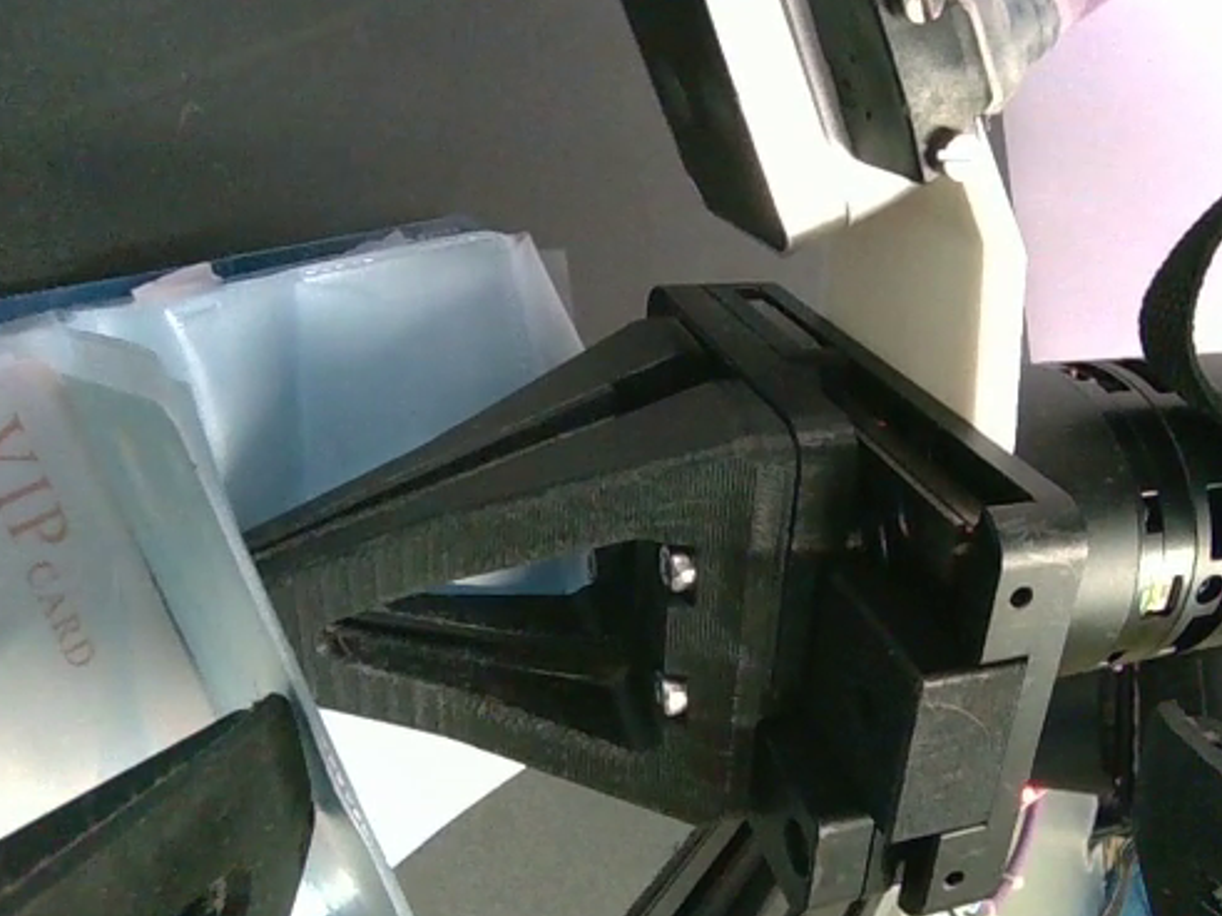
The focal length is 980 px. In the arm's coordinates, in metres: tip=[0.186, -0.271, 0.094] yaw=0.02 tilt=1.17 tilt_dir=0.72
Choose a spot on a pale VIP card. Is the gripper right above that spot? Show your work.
Pale VIP card: pixel (58, 680)
Where the gripper would land: (180, 712)
Gap right in the picture ≈ -0.024 m
Gap up in the picture ≈ 0.006 m
Picture right, in the arm's axes = (cos(yaw), sin(yaw)) = (cos(0.02), sin(0.02)) = (1.000, 0.020)
Picture up, in the arm's axes = (-sin(yaw), cos(yaw)) = (-0.020, 1.000)
Move = gap right * picture right + gap up * picture up = -0.024 * (1.000, 0.020) + 0.006 * (-0.020, 1.000) = (-0.024, 0.006) m
Goal = tip + move = (0.186, -0.271) + (-0.024, 0.006) = (0.162, -0.265) m
Length of the move = sqrt((-0.024)^2 + 0.006^2) = 0.025 m
Lined up (within 0.02 m)? 0.025 >= 0.02, so no
